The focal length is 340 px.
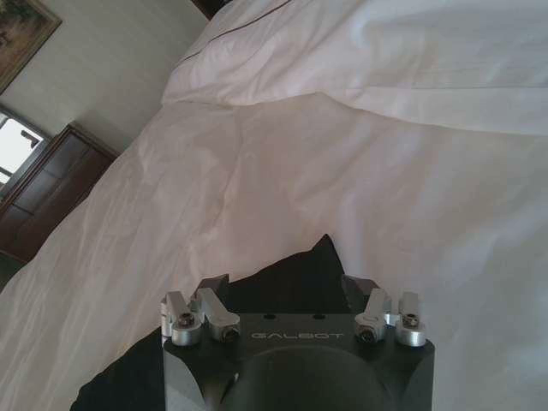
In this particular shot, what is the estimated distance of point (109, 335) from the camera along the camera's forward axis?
45.6 cm

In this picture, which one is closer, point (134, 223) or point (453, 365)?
point (453, 365)

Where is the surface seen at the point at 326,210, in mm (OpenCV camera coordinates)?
(48, 2, 291)

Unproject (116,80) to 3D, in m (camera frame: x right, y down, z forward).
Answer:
(-1.369, -1.142, 2.968)

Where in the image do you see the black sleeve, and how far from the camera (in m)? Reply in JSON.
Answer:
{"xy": [300, 262], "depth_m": 0.275}

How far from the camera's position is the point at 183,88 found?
3.700 ft

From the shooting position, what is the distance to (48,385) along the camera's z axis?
1.600 ft

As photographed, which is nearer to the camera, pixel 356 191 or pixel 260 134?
pixel 356 191

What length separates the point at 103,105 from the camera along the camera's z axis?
2.98 metres

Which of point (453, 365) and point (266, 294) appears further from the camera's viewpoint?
point (266, 294)

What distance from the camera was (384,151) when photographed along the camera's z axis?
0.29 m

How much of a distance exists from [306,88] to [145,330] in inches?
14.09

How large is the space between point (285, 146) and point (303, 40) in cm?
13.3

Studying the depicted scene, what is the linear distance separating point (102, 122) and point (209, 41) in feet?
8.53

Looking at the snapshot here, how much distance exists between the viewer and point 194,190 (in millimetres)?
542

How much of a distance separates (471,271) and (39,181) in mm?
3023

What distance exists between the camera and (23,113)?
275.0 centimetres

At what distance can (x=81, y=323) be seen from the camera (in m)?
0.54
